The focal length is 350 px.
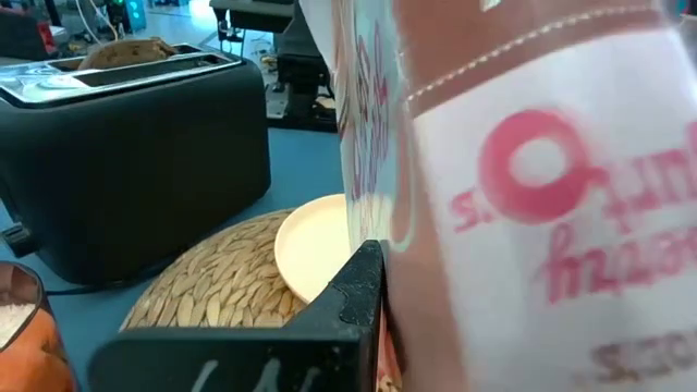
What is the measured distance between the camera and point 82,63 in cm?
30.9

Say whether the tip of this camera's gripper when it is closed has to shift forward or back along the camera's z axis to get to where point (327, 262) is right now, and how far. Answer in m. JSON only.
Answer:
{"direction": "forward", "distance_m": 0.256}

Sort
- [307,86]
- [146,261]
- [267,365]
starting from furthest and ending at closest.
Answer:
[307,86] > [146,261] > [267,365]

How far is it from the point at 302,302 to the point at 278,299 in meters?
0.023

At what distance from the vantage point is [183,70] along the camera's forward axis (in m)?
0.331

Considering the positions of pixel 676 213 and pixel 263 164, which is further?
pixel 263 164

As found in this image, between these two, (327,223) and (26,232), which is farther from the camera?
(327,223)

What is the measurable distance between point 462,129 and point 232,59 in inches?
14.84

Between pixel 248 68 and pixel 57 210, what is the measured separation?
0.708 ft

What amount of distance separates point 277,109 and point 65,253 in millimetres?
429

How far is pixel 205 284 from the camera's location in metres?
0.335

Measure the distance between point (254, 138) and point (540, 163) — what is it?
1.267 feet

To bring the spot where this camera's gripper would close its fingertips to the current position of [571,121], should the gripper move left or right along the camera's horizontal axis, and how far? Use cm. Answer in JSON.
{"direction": "right", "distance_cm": 1.9}

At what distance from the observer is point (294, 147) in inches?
23.47

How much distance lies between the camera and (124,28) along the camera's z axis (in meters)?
3.447

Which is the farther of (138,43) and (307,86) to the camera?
(307,86)

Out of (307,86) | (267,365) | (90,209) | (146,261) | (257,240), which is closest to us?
(267,365)

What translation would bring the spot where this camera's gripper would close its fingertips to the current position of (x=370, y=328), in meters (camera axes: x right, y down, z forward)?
(-0.007, 0.003, -0.050)

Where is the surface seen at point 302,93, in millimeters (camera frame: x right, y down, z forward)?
(-91, -195, 647)

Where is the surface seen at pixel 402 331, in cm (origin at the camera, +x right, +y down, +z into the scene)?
(1.2, 3.1, 8.2)

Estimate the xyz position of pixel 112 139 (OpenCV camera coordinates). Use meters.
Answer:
(-0.186, -0.046, 0.273)

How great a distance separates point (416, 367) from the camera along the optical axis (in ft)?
0.239

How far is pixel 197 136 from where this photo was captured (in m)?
0.336

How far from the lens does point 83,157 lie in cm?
26.0

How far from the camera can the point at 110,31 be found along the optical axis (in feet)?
10.953

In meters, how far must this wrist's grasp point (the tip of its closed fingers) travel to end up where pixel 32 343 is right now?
0.205

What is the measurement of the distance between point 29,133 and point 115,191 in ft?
0.224
